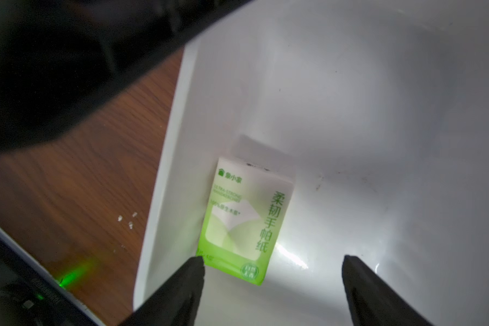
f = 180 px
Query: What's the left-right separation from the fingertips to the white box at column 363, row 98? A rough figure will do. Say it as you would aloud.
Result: right by seven centimetres
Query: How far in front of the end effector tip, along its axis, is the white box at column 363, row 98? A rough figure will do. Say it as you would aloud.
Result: eight centimetres
